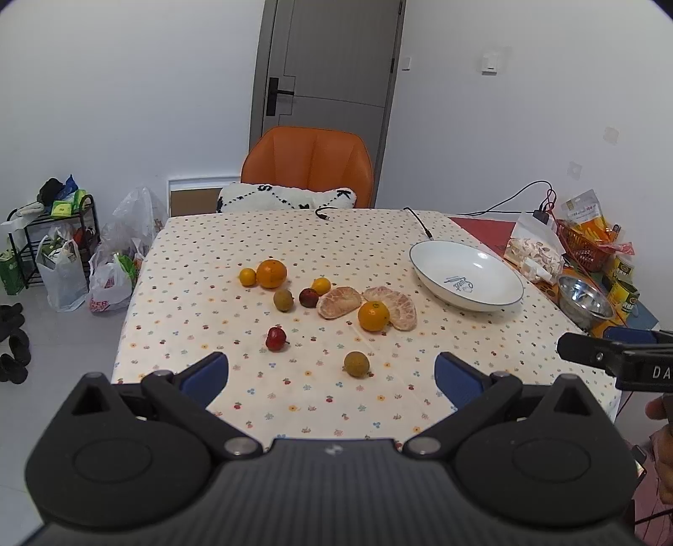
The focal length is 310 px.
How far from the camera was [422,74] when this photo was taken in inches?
58.12

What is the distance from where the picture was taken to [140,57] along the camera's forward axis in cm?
115.3

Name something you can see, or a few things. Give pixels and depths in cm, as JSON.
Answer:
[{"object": "peeled pomelo wedge", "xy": [338, 302], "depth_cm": 41.0}]

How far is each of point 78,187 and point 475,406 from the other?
214.1 cm

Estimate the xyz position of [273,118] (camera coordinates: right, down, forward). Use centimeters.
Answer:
(-35.5, -96.0, 165.2)

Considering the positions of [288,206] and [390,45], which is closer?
[288,206]

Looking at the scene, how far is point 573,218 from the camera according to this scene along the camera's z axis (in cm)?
78.7

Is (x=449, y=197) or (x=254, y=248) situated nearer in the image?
(x=254, y=248)

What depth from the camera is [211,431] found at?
0.06 metres

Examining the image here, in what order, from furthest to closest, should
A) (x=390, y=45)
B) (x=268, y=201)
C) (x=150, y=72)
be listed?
(x=390, y=45) > (x=150, y=72) > (x=268, y=201)

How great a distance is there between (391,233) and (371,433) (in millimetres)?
486

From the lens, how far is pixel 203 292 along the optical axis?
41.3 centimetres

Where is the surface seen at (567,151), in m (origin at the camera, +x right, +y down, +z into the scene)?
(0.833, -0.459, 0.810)

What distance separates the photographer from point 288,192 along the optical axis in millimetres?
1051

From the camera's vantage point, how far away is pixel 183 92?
138.2 centimetres

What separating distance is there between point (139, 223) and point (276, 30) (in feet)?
4.39

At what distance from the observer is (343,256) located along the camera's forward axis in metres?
0.55

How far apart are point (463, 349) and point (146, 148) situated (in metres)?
1.87
